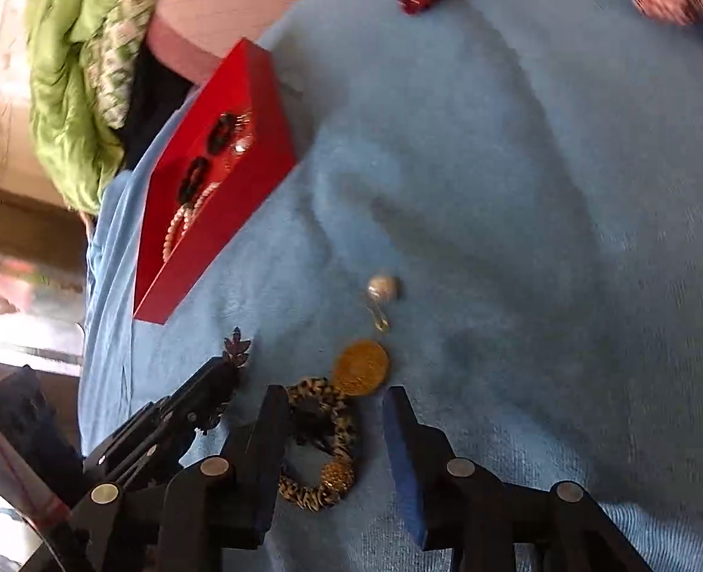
Depth-wise, which is further back, pixel <256, 155> or pixel <517, 157>?
1) pixel <256, 155>
2) pixel <517, 157>
1
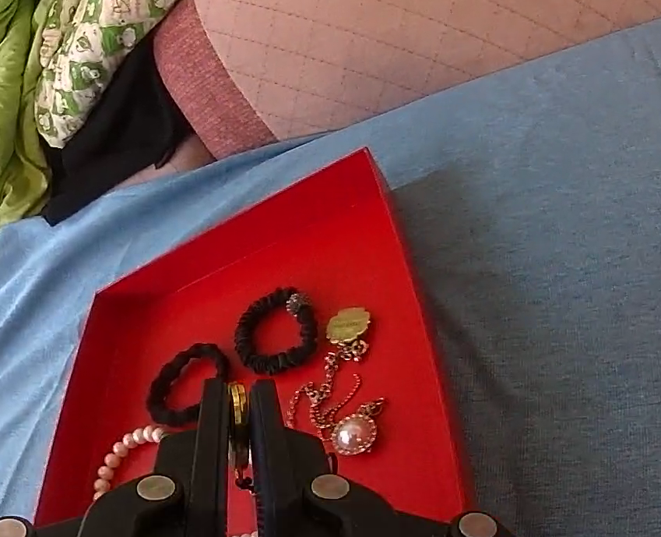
Depth-wise, which is further back, pixel <13, 191> or pixel <291, 391>?
1) pixel <291, 391>
2) pixel <13, 191>
2
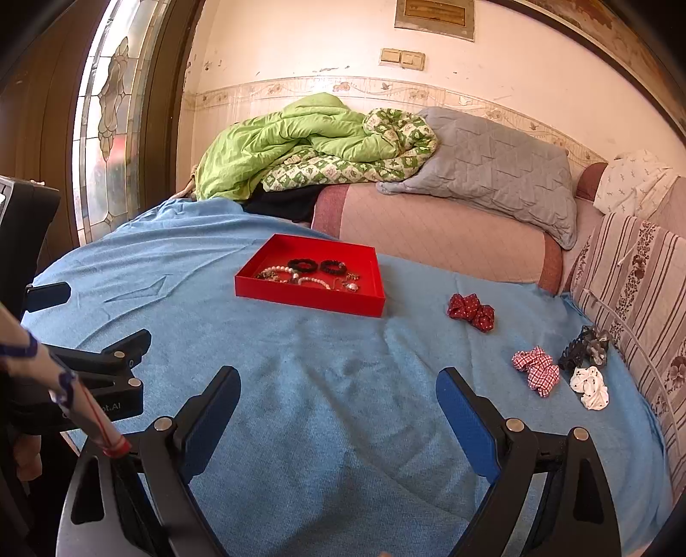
Depth-wise, which is further back, pixel <480, 206> or pixel <319, 342>?
1) pixel <480, 206>
2) pixel <319, 342>
1
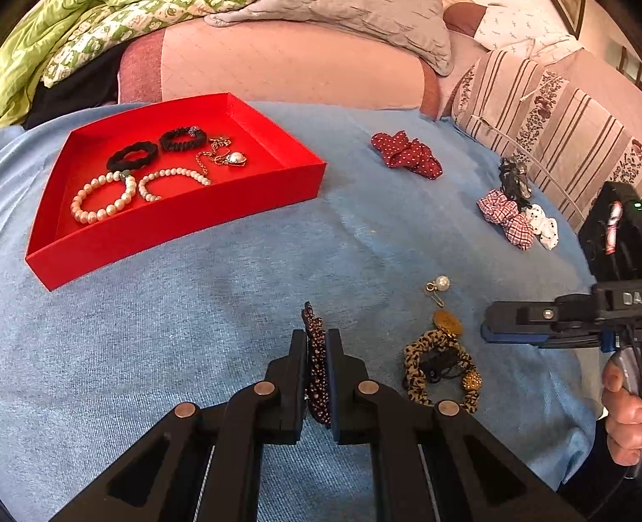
Depth-wise, which is further back, pixel <345, 127> or pixel <219, 364>?
1) pixel <219, 364>
2) pixel <345, 127>
2
